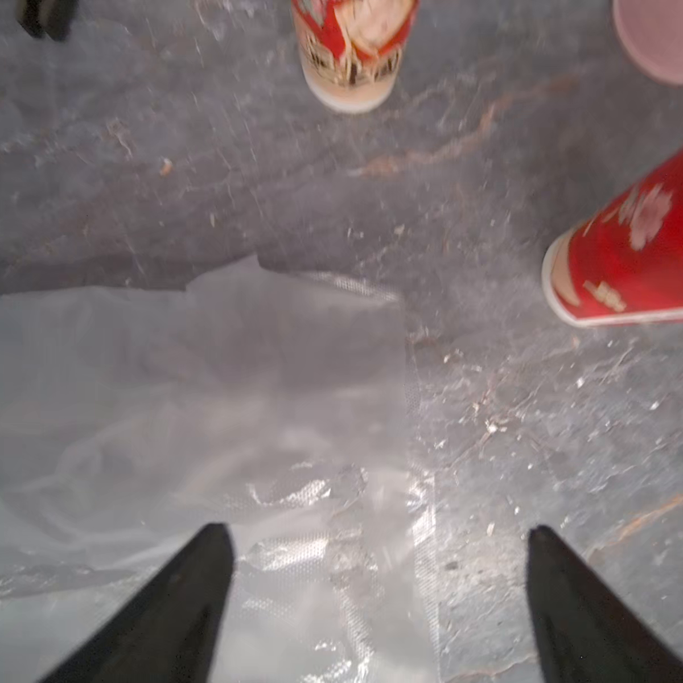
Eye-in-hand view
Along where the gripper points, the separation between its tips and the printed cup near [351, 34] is 0.15 m.
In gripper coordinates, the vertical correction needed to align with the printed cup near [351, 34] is 0.12 m up.
